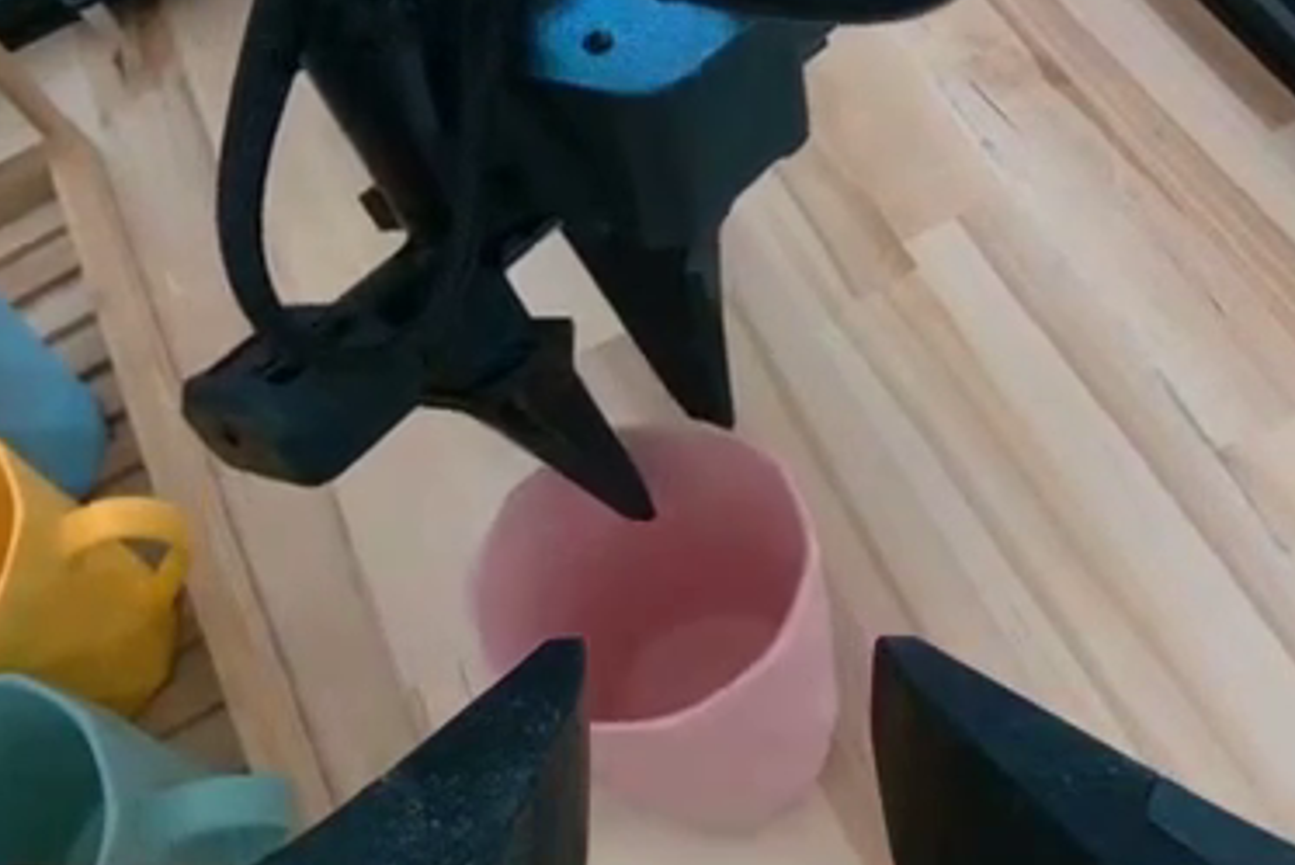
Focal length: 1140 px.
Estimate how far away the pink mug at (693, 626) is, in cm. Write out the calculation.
Physical size ≈ 11.9 cm
Edges: (544, 472), (824, 762)
Size in pixels = √((824 − 544)² + (762 − 472)²) = 403 px
Distance = focal length × physical size / size in pixels = 1140 × 11.9 / 403 = 33.7 cm
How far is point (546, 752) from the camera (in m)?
0.080
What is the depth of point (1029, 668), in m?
0.352
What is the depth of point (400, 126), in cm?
23.4
